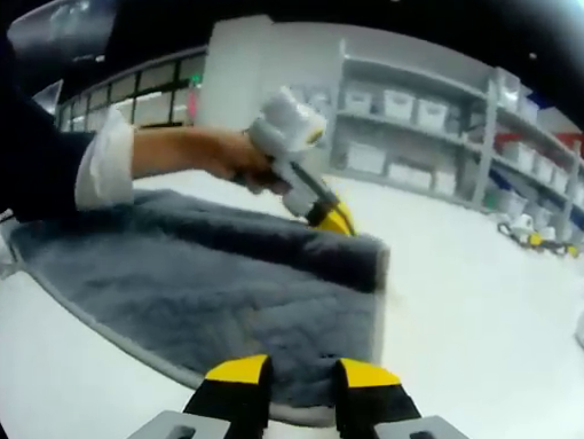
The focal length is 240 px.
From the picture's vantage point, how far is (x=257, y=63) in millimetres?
2426

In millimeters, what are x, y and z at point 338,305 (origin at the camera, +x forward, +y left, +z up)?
(166, -34, -62)

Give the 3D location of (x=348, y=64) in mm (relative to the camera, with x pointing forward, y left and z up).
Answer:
(1995, -537, 1537)

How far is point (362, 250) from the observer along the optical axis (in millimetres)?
191

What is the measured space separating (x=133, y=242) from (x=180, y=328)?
14.7 cm

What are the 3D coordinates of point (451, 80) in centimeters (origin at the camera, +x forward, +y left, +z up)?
(162.3, -144.5, 134.6)

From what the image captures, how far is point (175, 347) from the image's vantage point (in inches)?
4.32

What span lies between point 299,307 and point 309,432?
89mm

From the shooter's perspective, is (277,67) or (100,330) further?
(277,67)

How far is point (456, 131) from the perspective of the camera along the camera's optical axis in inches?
87.18

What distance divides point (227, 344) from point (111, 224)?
25.2 cm

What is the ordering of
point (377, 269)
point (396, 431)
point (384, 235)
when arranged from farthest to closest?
point (384, 235) → point (377, 269) → point (396, 431)

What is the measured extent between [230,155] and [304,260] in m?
0.164

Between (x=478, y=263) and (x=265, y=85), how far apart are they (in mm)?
2968

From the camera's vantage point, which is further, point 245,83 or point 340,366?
point 245,83

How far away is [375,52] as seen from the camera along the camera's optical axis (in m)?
2.251

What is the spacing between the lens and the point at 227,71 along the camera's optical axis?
2494mm

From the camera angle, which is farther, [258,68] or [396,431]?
[258,68]

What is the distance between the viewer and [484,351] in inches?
4.76

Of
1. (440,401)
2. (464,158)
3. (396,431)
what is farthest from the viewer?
(464,158)

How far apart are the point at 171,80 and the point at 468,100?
4.306m

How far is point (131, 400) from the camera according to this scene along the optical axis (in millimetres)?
72

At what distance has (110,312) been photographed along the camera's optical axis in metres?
0.122
